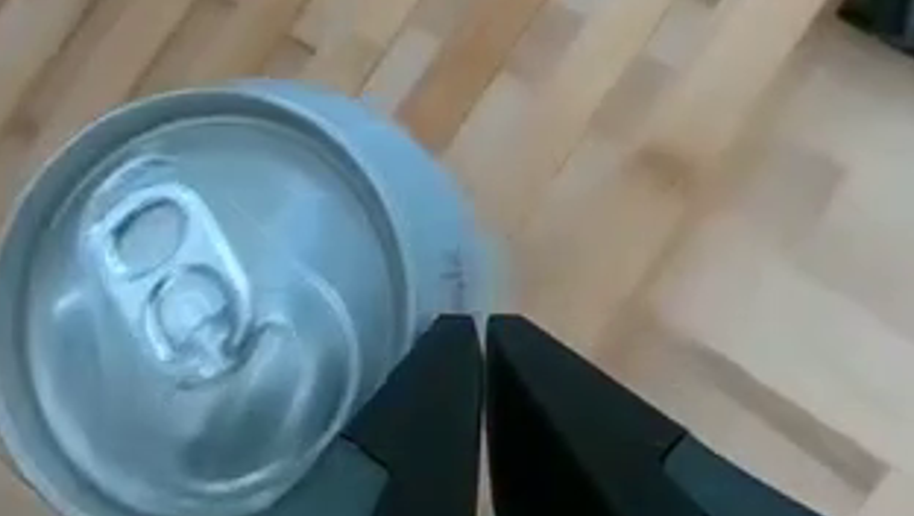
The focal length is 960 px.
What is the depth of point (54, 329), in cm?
11.9
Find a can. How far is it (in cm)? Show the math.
Location: (238, 253)
Opposite edges: (15, 461), (392, 126)
Apparent size = sqrt((392 - 15)^2 + (461 - 126)^2) = 504 px
Actual size ≈ 6.3 cm
Distance = focal length * actual size / apparent size = 960 * 6.3 / 504 = 12.0 cm
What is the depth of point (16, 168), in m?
0.261
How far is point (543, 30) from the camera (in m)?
0.240
